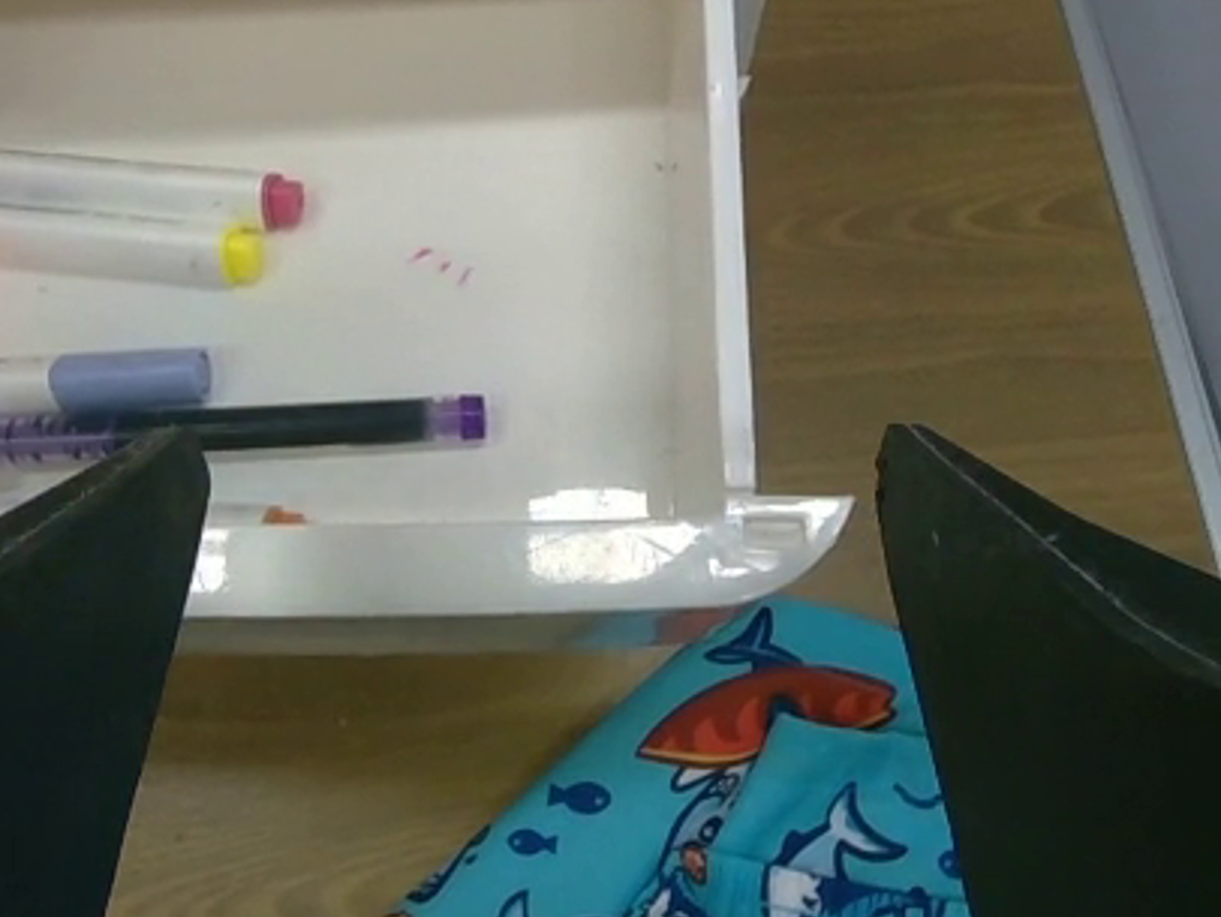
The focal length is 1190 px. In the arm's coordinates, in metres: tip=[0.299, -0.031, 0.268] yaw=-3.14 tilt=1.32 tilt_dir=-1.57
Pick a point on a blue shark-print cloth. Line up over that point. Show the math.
Blue shark-print cloth: pixel (738, 852)
Where the gripper would land: (542, 526)
Offset right in the image: about 0.053 m
Offset up in the image: about -0.045 m
Image right, in the arm's axes = (cos(yaw), sin(yaw)) = (cos(-3.14), sin(-3.14)) = (-1.000, -0.002)
Image up, in the arm's axes = (-sin(yaw), cos(yaw)) = (0.002, -1.000)
Move = offset right * image right + offset up * image up = 0.053 * (-1.000, -0.002) + (-0.045) * (0.002, -1.000) = (-0.053, 0.045) m
Goal = tip + move = (0.299, -0.031) + (-0.053, 0.045) = (0.246, 0.014) m
Length of the move = sqrt((-0.053)^2 + 0.045^2) = 0.070 m
Lined up before moving (within 0.02 m)? 0.070 >= 0.02, so no
